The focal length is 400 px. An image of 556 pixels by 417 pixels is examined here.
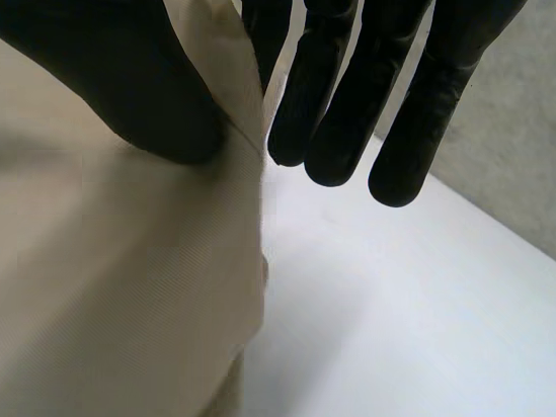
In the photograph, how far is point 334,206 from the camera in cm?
47.2

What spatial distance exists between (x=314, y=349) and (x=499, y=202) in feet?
1.484

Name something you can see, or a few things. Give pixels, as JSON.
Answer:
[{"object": "shorts", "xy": [94, 299]}]

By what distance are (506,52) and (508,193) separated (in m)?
0.210

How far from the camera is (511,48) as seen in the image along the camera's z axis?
1.839ft

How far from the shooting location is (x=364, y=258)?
42.7 cm

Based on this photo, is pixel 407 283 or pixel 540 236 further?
pixel 540 236

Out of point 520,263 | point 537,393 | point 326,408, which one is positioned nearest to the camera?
point 326,408

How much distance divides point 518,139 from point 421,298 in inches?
13.11

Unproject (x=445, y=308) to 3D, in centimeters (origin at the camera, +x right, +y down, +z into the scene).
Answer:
(17.3, 10.3, 41.7)

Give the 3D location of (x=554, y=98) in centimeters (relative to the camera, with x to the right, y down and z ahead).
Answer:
(38.6, -15.4, 55.1)

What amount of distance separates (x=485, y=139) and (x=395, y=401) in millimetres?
447

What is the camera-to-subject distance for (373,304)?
38.4 centimetres

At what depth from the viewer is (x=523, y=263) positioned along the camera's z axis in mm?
547

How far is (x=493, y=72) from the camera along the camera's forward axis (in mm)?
581

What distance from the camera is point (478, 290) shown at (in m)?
0.458

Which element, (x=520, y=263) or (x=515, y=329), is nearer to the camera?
(x=515, y=329)

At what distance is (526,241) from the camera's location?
62.0 cm
